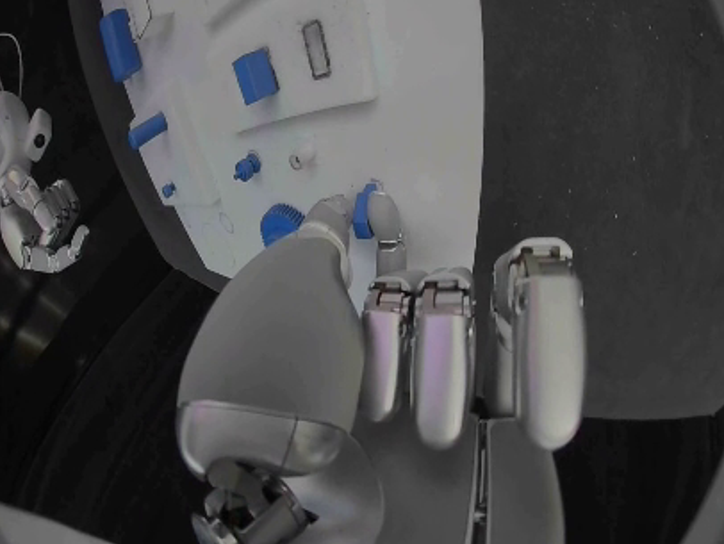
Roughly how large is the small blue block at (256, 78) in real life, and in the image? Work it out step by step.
True size: about 2.1 cm
Edge pixels: (249, 54), (262, 97)
Size in pixels = sqrt((262 - 249)^2 + (97 - 54)^2) = 45 px
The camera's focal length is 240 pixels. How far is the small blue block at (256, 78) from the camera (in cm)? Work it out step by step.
Depth = focal length * true size / size in pixels = 240 * 2.1 / 45 = 11.2 cm
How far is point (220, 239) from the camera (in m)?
0.282
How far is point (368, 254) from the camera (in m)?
0.175
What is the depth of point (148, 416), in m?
0.531
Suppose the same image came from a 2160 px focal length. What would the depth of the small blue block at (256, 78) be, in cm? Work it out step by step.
Depth = focal length * true size / size in pixels = 2160 * 2.1 / 45 = 100.8 cm
